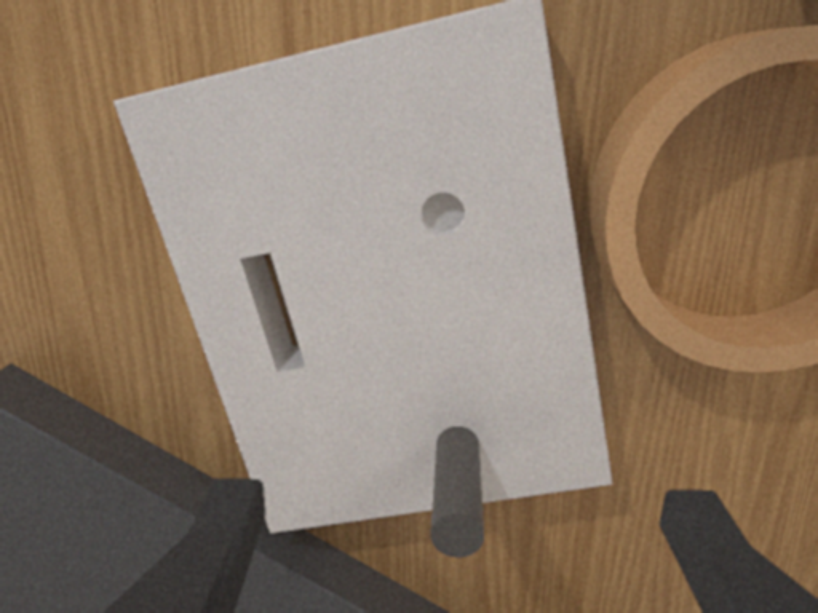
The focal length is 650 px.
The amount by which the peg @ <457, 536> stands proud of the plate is 4.3 cm.
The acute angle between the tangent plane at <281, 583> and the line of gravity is 90 deg.
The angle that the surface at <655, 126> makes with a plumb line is 90 deg.
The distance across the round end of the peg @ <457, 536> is 1.4 cm.
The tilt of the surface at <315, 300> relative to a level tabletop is 0 deg.
